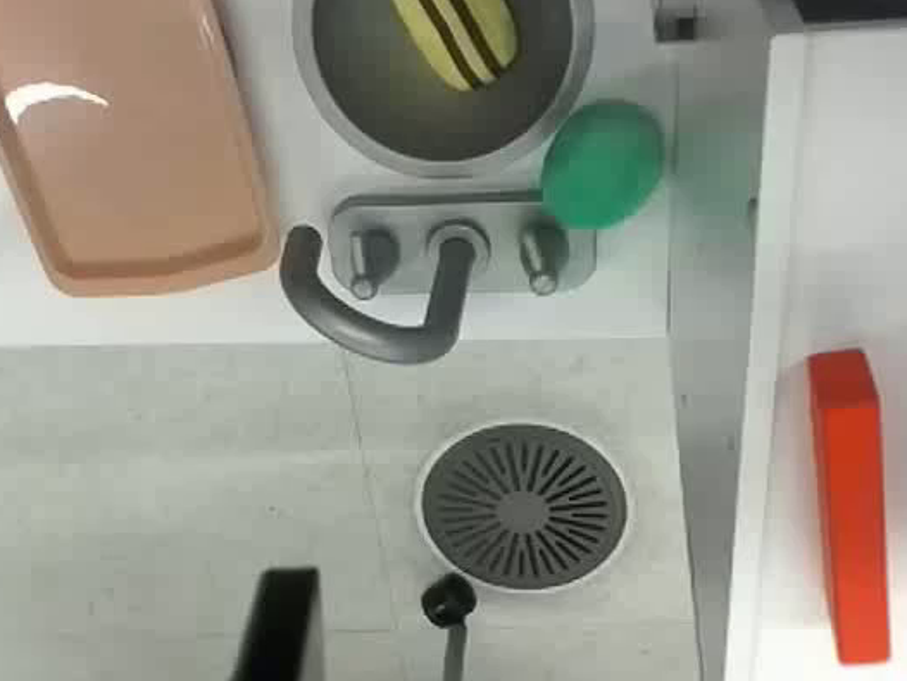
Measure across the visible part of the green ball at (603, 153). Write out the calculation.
Real size ≈ 6.6 cm
Edge pixels: (603, 102), (603, 226)
Size in pixels = 226 - 102 = 124 px
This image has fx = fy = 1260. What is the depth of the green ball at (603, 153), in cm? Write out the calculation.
Distance from the camera = focal length × real size / size in pixels = 1260 × 6.6 / 124 = 67.1 cm
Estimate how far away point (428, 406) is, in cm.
136.2
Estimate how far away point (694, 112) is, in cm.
55.0
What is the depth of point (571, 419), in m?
1.339
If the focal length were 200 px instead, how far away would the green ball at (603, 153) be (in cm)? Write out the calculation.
Distance from the camera = focal length × real size / size in pixels = 200 × 6.6 / 124 = 10.6 cm
